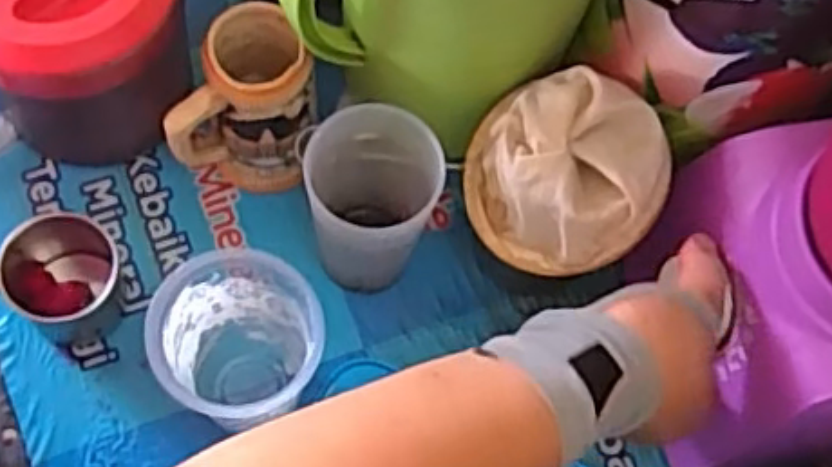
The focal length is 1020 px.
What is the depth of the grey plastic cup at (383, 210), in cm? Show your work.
Edge pixels: (374, 102), (374, 293)
True span ≈ 11.4 cm
Span in pixels = 293 - 102 = 191 px
Distance = focal length · true span / span in pixels = 1020 · 11.4 / 191 = 60.9 cm
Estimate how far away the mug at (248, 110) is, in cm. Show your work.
Edge pixels: (251, 1), (252, 193)
True span ≈ 12.0 cm
Span in pixels = √((252 - 251)² + (193 - 1)²) = 192 px
Distance = focal length · true span / span in pixels = 1020 · 12.0 / 192 = 63.8 cm
